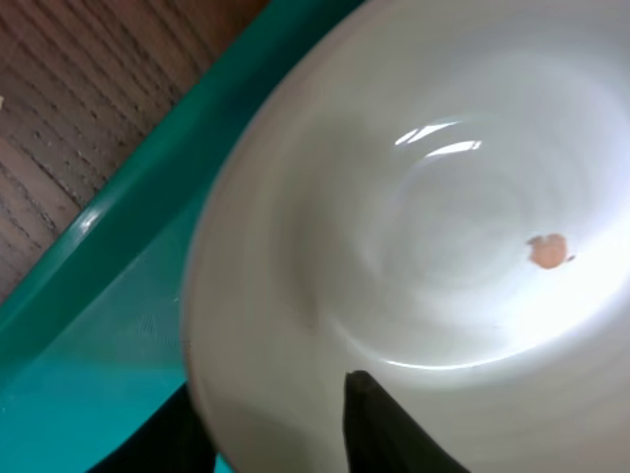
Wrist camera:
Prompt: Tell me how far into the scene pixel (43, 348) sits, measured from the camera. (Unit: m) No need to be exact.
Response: 0.12 m

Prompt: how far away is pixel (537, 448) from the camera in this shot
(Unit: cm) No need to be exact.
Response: 13 cm

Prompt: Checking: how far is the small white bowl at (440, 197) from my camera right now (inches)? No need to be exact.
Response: 4 in

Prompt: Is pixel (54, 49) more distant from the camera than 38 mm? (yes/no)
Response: yes

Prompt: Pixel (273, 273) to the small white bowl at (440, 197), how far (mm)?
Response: 44 mm

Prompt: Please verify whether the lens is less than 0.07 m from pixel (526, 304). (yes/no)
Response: no

